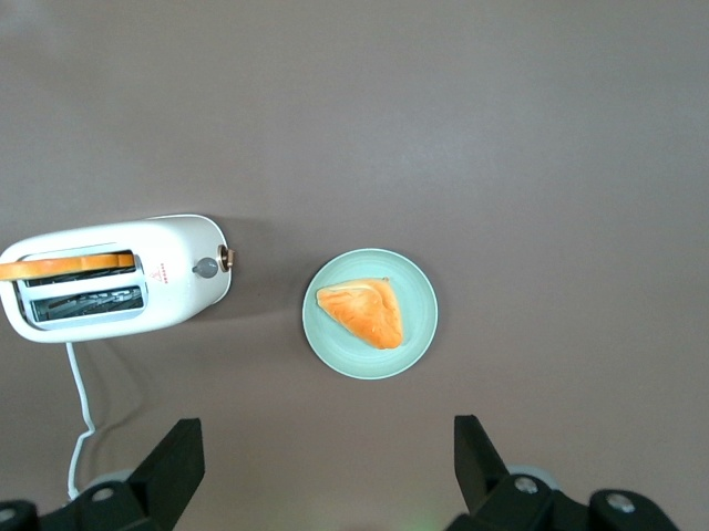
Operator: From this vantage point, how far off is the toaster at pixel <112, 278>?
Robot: 48.7 cm
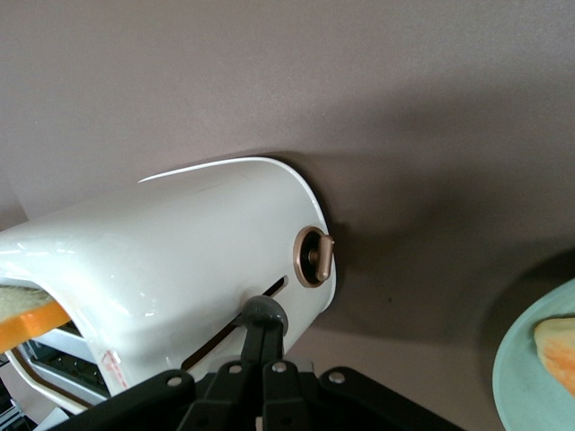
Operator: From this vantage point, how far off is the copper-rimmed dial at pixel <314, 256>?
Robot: 22.4 cm
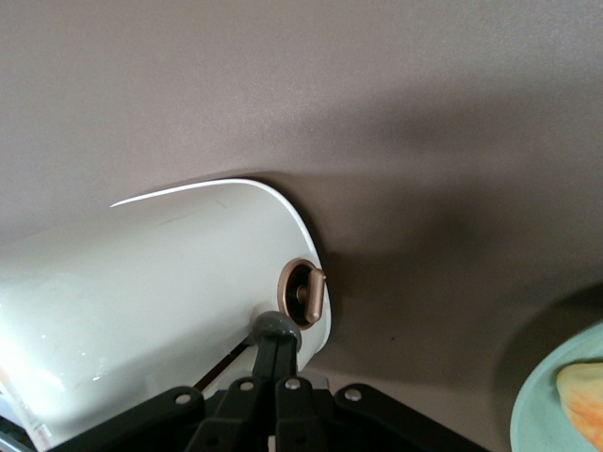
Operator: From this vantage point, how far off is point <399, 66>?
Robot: 17.8 cm
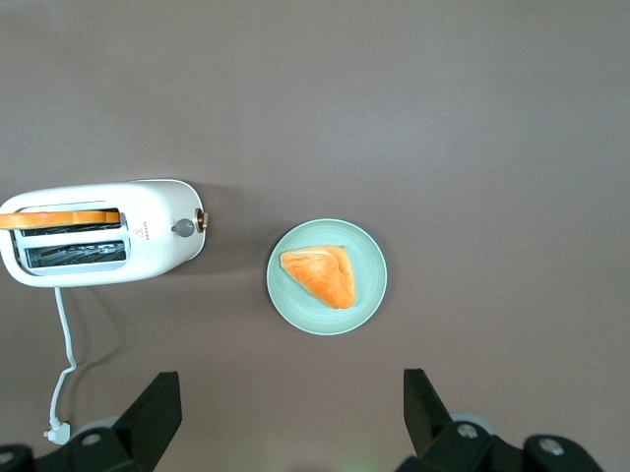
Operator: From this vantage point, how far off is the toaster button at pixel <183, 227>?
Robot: 50.1 cm
